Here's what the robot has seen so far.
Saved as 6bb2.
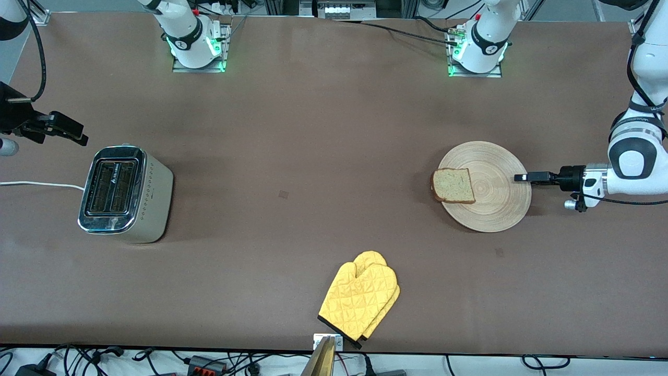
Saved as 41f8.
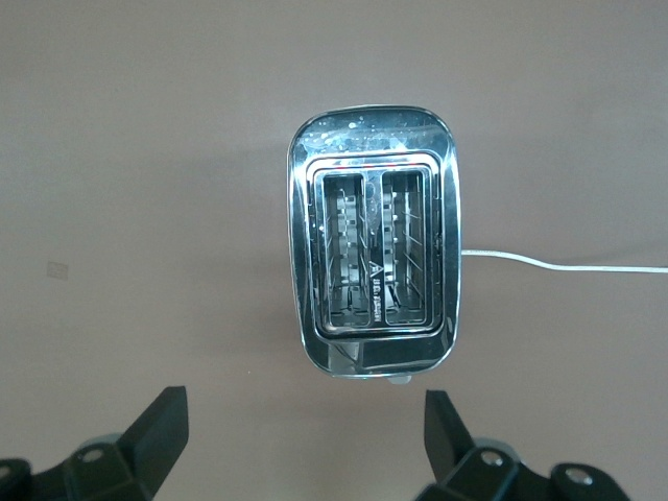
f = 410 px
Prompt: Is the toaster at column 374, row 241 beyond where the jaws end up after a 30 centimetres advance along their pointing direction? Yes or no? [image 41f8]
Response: no

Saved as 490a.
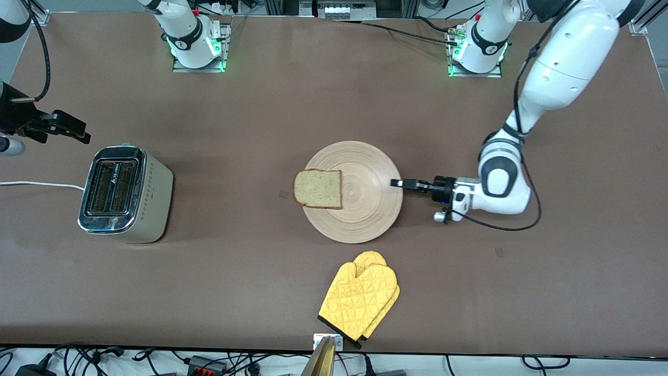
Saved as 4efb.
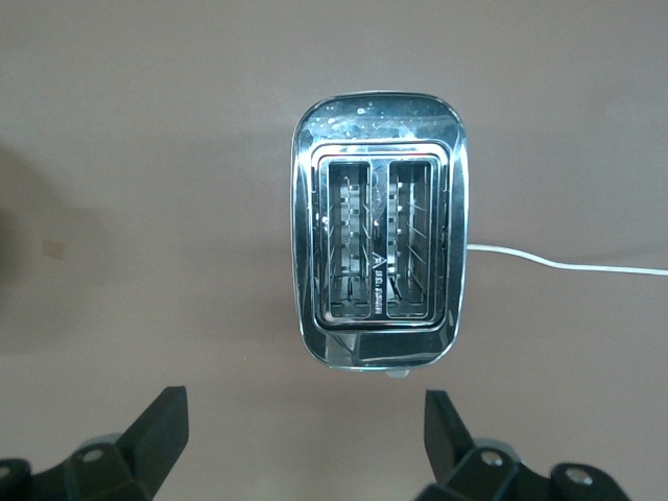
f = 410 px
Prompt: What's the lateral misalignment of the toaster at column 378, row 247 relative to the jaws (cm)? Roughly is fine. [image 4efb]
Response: 5 centimetres to the right

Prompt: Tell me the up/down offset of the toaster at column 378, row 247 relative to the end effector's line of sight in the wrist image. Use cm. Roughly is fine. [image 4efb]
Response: 4 centimetres up

